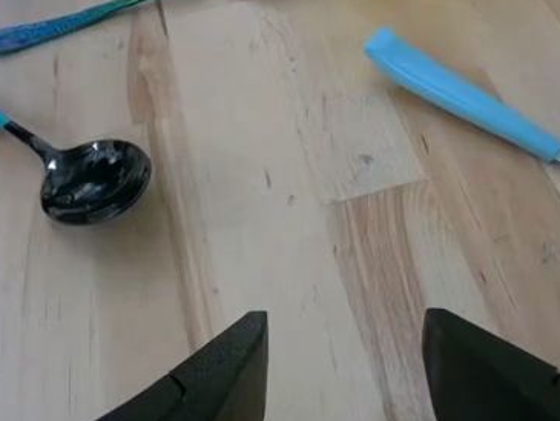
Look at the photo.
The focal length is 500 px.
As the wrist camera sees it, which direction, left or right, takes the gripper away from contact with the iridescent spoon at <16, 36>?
Right

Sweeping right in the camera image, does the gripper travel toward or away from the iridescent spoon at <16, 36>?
Away from

